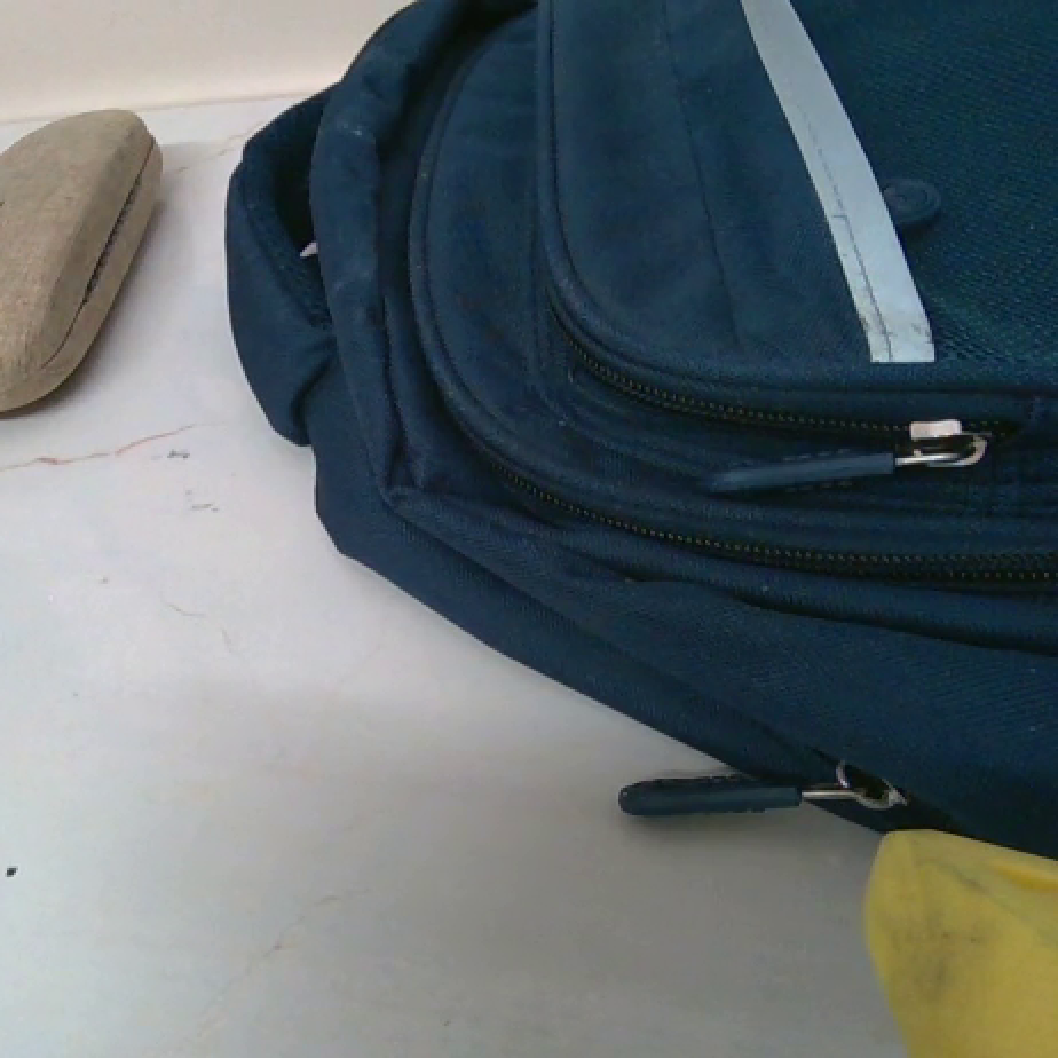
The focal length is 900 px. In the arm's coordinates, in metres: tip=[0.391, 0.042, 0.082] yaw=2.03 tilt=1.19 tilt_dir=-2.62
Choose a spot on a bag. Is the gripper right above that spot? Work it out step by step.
Bag: at (695, 333)
Spot straight below the gripper: (488, 1033)
Gap right in the image ≈ 0.047 m
Gap up in the image ≈ 0.092 m
Image right, in the arm's axes = (cos(yaw), sin(yaw)) = (cos(2.03), sin(2.03)) = (-0.443, 0.896)
Image up, in the arm's axes = (-sin(yaw), cos(yaw)) = (-0.896, -0.443)
Move = gap right · image right + gap up · image up = 0.047 · (-0.443, 0.896) + 0.092 · (-0.896, -0.443) = (-0.103, 0.001) m
New position = tip + move = (0.391, 0.042) + (-0.103, 0.001) = (0.288, 0.043) m
Length of the move = √((-0.103)² + 0.001²) = 0.103 m
Lined up (within 0.02 m)? 0.103 ≥ 0.02, so no
